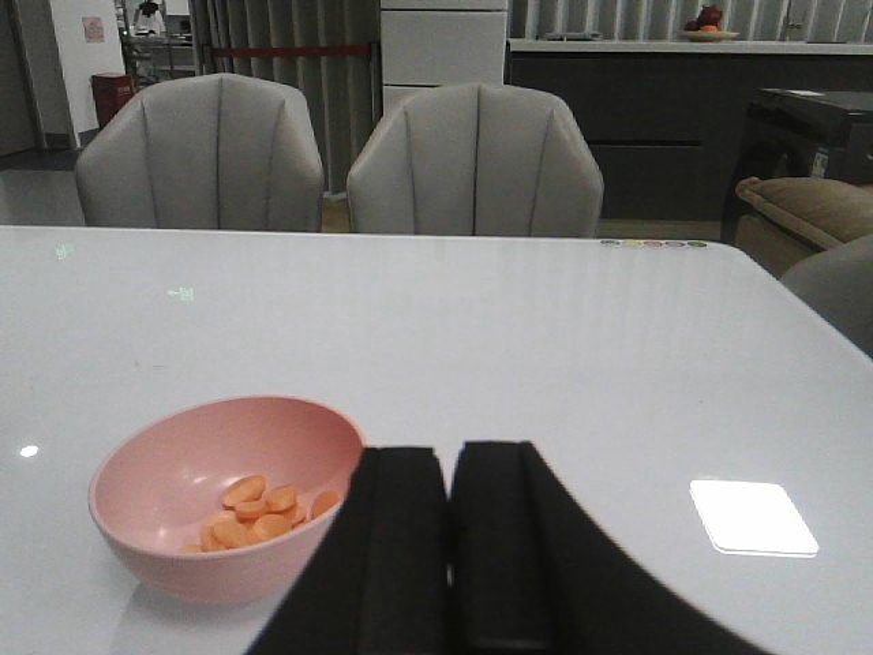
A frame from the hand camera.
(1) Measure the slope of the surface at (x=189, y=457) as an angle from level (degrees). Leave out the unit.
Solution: 70
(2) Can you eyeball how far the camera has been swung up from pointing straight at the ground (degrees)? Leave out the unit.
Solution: 65
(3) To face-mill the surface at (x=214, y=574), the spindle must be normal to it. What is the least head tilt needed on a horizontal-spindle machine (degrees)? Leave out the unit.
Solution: 15
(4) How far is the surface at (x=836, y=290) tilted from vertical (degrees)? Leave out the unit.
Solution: 27
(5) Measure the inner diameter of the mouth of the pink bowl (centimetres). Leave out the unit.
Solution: 13
